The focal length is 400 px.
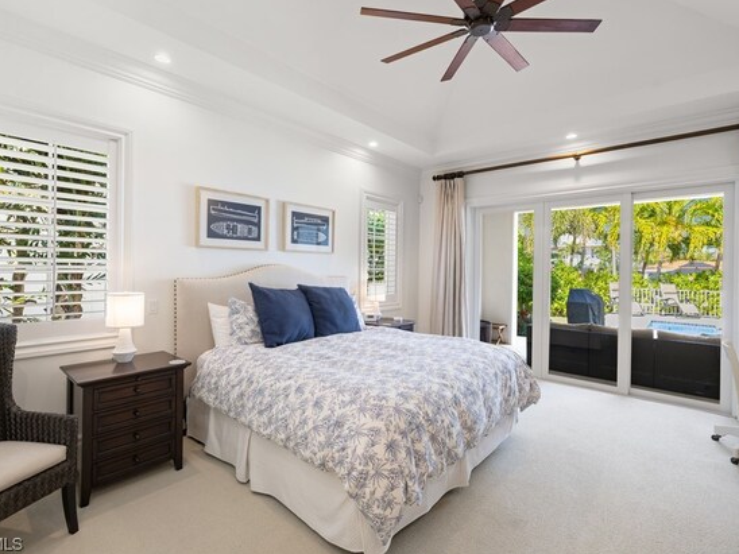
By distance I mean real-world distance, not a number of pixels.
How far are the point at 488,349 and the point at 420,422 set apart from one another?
1295 millimetres

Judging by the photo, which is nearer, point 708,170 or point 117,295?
point 117,295

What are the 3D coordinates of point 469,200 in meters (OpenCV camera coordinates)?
(1.38, -1.06, 5.51)

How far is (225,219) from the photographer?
3.62m

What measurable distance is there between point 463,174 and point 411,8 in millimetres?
2378

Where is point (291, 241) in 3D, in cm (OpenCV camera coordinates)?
(-82, -37, 419)

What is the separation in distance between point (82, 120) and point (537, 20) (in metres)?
3.05

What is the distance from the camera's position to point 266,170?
3952 millimetres

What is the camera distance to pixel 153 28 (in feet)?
8.42

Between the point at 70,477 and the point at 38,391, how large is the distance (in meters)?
0.97

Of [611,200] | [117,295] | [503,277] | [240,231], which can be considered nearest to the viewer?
[117,295]

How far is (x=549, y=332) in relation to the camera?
5063 mm

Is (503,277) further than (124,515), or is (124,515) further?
(503,277)

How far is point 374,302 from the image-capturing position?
5.05 m

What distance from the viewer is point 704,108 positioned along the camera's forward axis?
3.76m

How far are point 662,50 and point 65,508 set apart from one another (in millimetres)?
5543

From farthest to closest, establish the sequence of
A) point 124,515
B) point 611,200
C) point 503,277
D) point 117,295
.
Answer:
point 503,277, point 611,200, point 117,295, point 124,515

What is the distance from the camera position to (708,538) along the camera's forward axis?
2.10m

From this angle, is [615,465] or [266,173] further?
[266,173]

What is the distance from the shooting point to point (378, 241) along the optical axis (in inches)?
210

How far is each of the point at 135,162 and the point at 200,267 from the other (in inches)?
38.2

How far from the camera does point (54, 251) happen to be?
2.70 m

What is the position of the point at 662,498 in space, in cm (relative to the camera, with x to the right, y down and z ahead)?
(177, 134, 246)
